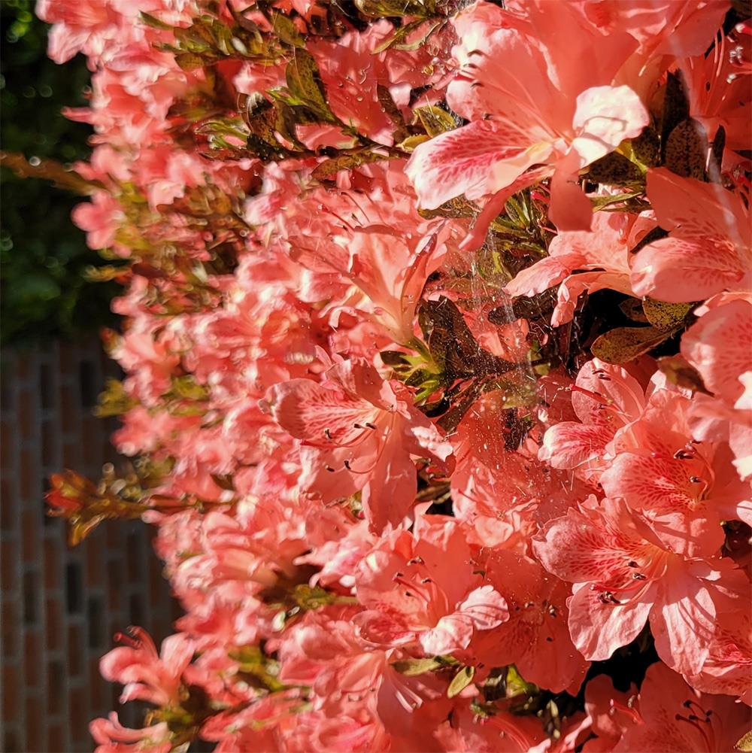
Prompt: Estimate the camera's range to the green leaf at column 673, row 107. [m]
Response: 0.320 meters

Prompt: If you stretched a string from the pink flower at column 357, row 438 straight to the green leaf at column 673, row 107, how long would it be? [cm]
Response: 13.9 centimeters

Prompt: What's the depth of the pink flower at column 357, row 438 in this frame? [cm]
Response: 40.1 centimeters

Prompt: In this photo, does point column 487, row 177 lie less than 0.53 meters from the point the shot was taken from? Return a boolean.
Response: true

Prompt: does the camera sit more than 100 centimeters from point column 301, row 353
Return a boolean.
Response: false

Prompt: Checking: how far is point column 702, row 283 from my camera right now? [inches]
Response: 12.3 inches

